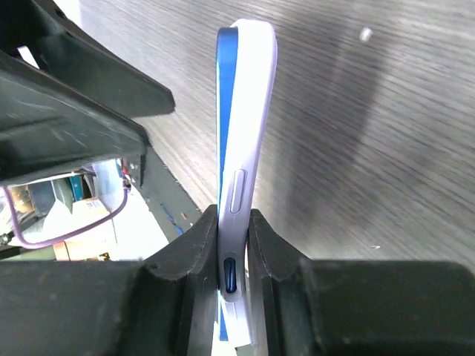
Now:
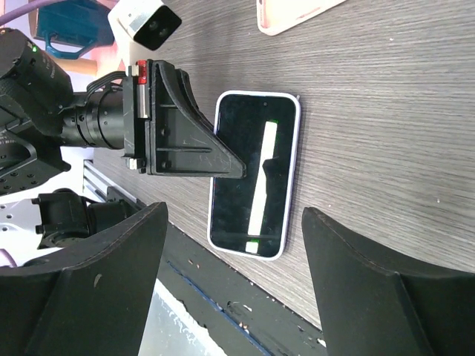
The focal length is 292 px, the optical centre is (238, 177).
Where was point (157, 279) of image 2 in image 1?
[154, 214]
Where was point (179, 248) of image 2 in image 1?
[173, 193]
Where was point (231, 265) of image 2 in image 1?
hidden
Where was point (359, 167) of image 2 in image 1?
[458, 218]
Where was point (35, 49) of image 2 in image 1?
moved
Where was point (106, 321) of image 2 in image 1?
on the gripper
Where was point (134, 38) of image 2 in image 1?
out of view
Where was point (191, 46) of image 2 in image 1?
out of view
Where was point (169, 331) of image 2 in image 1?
hidden
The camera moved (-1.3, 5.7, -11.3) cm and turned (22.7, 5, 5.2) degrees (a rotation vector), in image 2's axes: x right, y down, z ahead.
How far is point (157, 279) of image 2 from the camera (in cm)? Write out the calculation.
Same point in image 1: (154, 214)
Lens distortion: small
Corrected for the turn = (154, 214) rotated by (-22.7, -5, -5.2) degrees = (120, 359)
Shift in y = 359 - 279 = 80 px
Pixels from centre = 359 - 177 = 182 px
Depth = (focal length * move down - pixels from centre * move ahead) / shift = (292 * 5.7 - 182 * (-11.3)) / 80 = (1664.4 - (-2056.6)) / 80 = 3721 / 80 = 46.5 cm
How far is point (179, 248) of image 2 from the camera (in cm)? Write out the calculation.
Same point in image 1: (173, 193)
Lens distortion: small
Corrected for the turn = (173, 193) rotated by (-22.7, -5, -5.2) degrees = (144, 329)
Shift in y = 329 - 248 = 81 px
Pixels from centre = 329 - 177 = 152 px
Depth = (focal length * move down - pixels from centre * move ahead) / shift = (292 * 5.7 - 152 * (-11.3)) / 81 = (1664.4 - (-1717.6)) / 81 = 3382 / 81 = 41.8 cm
